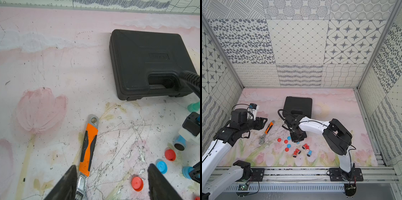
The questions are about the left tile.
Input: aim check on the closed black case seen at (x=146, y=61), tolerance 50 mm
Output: No.
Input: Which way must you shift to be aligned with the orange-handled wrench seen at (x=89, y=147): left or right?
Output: left
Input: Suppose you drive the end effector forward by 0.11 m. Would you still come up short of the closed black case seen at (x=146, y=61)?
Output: Yes.
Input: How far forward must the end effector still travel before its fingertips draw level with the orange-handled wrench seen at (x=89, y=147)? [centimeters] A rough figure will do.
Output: 13
